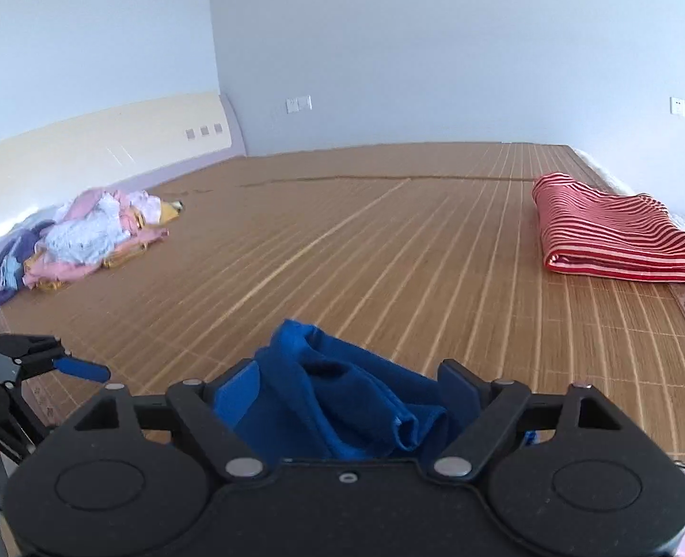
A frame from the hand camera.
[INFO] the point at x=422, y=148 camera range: 139.9 cm.
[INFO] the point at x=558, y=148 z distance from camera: 120.6 cm.
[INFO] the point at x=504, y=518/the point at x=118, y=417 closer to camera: The point at x=504, y=518.
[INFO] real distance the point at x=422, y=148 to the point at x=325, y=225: 99.7 cm.
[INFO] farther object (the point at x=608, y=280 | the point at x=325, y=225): The point at x=325, y=225.
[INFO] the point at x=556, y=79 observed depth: 122.4 cm.
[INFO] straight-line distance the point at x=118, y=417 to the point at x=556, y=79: 182.4 cm.
